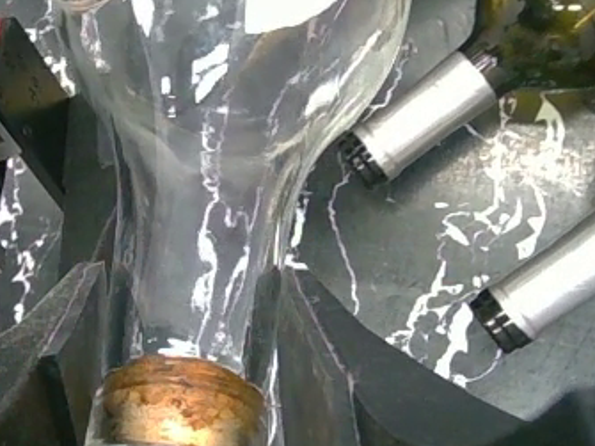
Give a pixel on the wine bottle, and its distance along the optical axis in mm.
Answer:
[230,11], 133 mm

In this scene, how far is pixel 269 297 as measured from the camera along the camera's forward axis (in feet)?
0.446

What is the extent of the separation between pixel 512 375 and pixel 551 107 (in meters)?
0.132

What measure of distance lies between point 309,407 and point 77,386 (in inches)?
1.25

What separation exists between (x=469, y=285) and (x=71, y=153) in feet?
0.738

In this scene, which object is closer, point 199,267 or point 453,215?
point 199,267

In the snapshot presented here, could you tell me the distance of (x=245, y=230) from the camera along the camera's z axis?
0.134 m

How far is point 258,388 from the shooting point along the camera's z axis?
0.126 m

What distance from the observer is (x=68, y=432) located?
0.096 metres

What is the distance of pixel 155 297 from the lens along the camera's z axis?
127mm

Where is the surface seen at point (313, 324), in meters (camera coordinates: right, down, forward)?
(0.002, 0.014, 0.109)

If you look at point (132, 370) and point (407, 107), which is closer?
point (132, 370)

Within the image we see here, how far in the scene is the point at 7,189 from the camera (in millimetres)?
454

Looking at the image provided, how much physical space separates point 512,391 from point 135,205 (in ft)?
0.985

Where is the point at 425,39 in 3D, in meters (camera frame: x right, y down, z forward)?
(0.066, -0.096, 0.408)

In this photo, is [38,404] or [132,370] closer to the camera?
[38,404]

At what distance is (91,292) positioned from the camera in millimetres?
123

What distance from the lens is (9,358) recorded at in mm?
91
